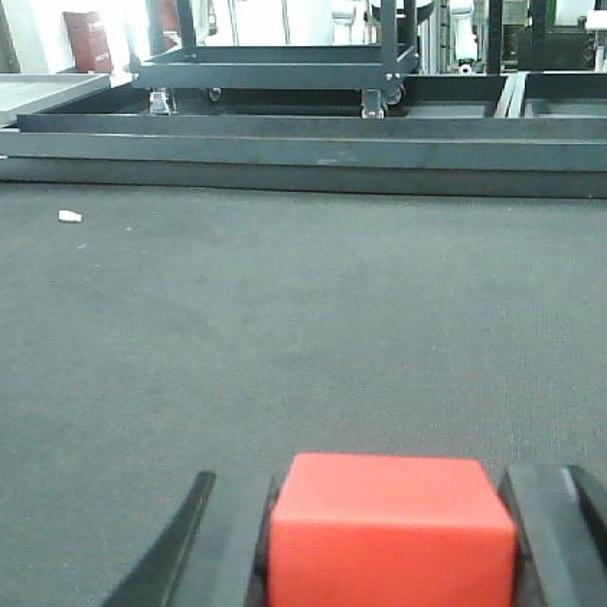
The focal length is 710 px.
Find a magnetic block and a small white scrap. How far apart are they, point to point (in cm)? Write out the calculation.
Magnetic block: pixel (391, 548), depth ≈ 9.1 cm
Small white scrap: pixel (68, 216), depth ≈ 100.4 cm
Offset in the image plane ≈ 47.3 cm
Depth offset = 100.4 - 9.1 = 91.3 cm
Straight-line distance = sqrt(offset in the image plane^2 + depth offset^2) = sqrt(47.3^2 + 91.3^2) = 102.8 cm
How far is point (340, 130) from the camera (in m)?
1.194
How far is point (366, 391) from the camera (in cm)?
61.4
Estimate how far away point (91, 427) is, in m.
0.581
